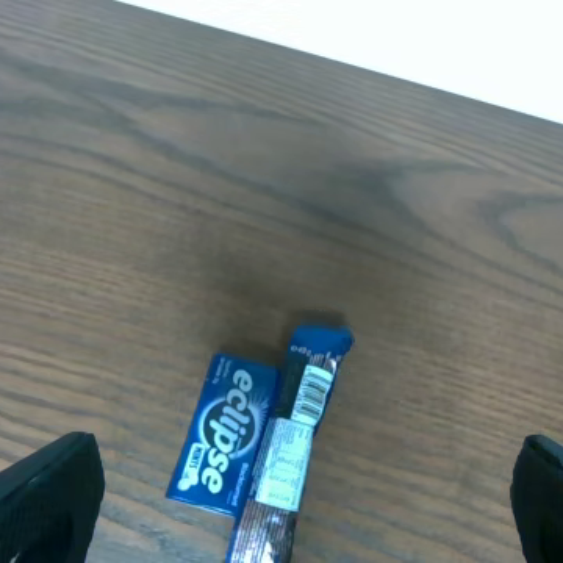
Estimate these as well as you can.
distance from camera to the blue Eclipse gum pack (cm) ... 24.9
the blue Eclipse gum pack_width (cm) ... 3.6
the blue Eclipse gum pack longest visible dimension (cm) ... 7.4
